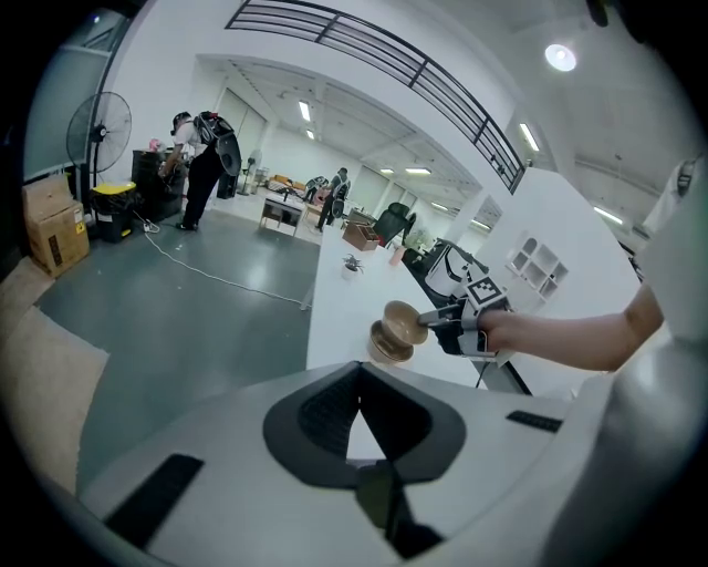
Locate the held bowl and estimate the distance from the camera (cm). Answer: column 405, row 322, 39.0 centimetres
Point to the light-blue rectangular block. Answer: I can't see the light-blue rectangular block here.
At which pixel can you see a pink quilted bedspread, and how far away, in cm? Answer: I can't spot any pink quilted bedspread.
